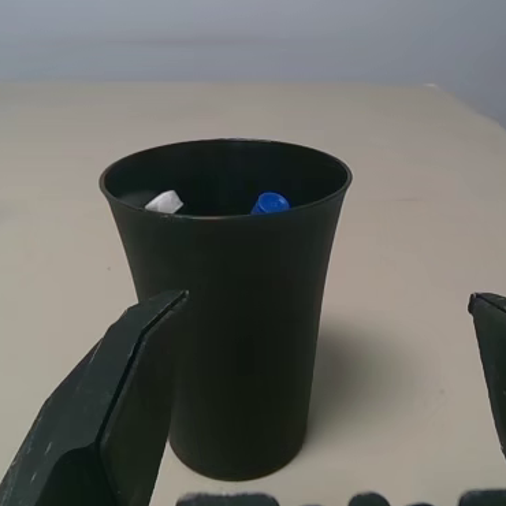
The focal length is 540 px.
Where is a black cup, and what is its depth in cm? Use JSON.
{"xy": [250, 270], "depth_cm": 16.0}
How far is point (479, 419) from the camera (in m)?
0.240
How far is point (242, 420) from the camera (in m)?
0.195
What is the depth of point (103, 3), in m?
1.219
